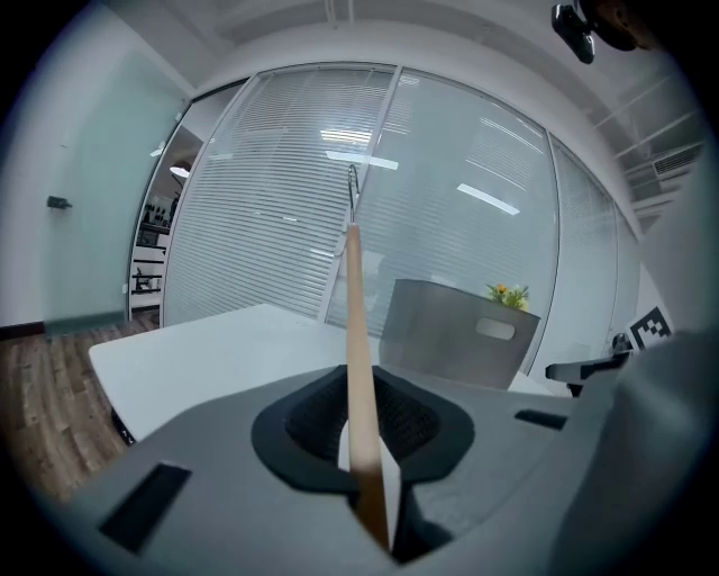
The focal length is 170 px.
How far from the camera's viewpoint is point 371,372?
0.085 meters

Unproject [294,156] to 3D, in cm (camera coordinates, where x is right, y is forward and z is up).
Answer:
(-30.2, 66.5, 60.5)

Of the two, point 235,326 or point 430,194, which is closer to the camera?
point 235,326

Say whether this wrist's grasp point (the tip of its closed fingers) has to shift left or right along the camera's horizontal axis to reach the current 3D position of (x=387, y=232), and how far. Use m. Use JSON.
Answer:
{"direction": "right", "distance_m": 0.102}

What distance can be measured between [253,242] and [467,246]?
3.051ft

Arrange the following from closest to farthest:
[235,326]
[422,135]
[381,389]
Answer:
1. [381,389]
2. [235,326]
3. [422,135]

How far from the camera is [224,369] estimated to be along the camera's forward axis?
0.772 ft

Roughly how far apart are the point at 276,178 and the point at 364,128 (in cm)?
47.6

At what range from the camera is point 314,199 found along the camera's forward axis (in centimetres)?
65.9

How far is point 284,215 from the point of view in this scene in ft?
2.194

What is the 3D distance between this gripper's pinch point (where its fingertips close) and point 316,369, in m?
0.282

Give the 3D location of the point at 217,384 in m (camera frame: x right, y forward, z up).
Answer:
(-0.222, 0.199, -0.156)

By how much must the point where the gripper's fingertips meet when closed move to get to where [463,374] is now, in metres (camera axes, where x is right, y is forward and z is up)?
(0.151, 0.109, -0.083)

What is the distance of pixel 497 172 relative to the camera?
23.93 inches

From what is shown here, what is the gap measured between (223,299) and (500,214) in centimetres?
137.0

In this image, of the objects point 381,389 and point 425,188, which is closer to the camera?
point 381,389

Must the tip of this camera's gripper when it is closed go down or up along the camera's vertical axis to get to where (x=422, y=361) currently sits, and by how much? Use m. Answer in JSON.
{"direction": "down", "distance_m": 0.058}

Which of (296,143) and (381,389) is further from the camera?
(296,143)

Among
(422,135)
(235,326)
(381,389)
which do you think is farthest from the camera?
(422,135)

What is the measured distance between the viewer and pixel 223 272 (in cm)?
69.4

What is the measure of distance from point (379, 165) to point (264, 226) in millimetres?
565

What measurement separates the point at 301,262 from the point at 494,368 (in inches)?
26.56

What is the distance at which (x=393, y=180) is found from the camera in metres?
0.640

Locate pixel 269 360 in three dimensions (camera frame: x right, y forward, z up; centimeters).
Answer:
(-18.8, 31.4, -15.8)

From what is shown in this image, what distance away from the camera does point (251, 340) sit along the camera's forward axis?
1.188 feet

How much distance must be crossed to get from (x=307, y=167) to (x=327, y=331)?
0.710 meters

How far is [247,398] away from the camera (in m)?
0.197
